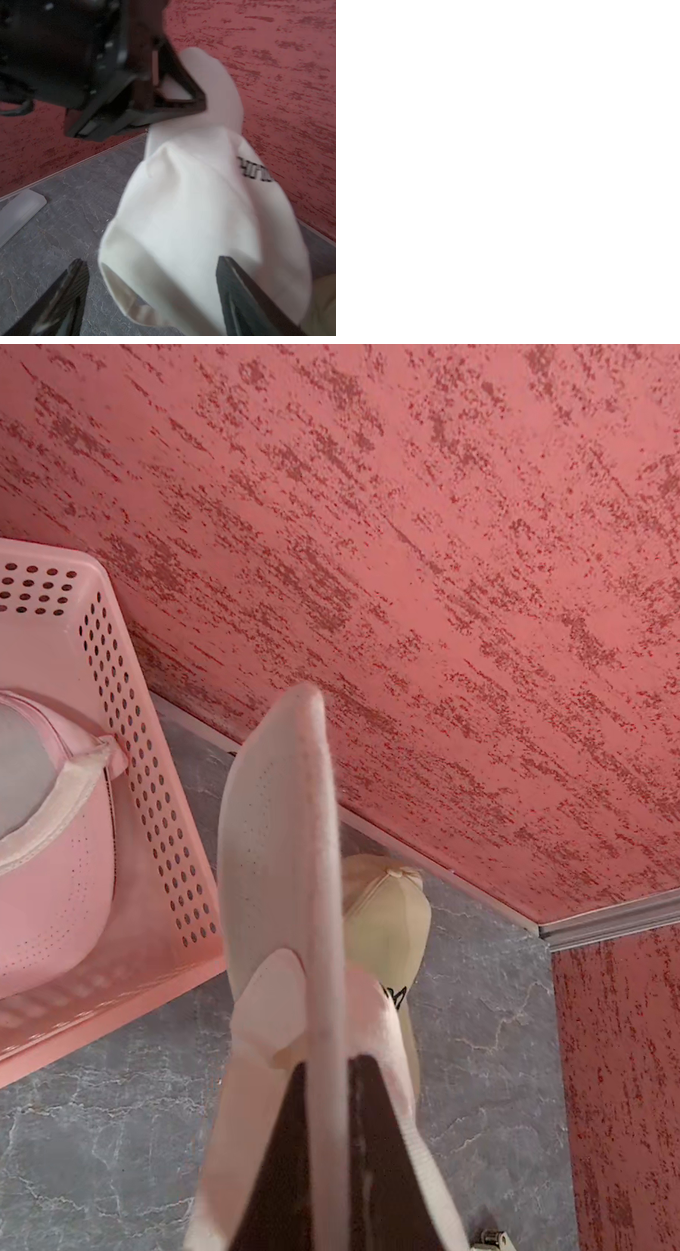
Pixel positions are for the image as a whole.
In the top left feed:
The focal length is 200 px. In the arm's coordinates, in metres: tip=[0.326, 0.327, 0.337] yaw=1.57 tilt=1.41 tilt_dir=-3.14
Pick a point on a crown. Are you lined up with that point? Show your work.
Crown: pixel (191, 214)
Where the gripper would land, going straight down: (152, 296)
Gap right in the picture ≈ 0.024 m
Gap up in the picture ≈ 0.030 m
Picture right, in the arm's axes = (cos(yaw), sin(yaw)) = (cos(1.57), sin(1.57)) = (0.001, 1.000)
Picture up, in the arm's axes = (-sin(yaw), cos(yaw)) = (-1.000, 0.001)
Move = gap right × picture right + gap up × picture up = 0.024 × (0.001, 1.000) + 0.030 × (-1.000, 0.001) = (-0.030, 0.024) m
New position = tip + move = (0.326, 0.327) + (-0.030, 0.024) = (0.296, 0.351) m
Distance to move = √((-0.030)² + 0.024²) = 0.038 m
Lined up (within 0.02 m)? 0.038 ≥ 0.02, so no
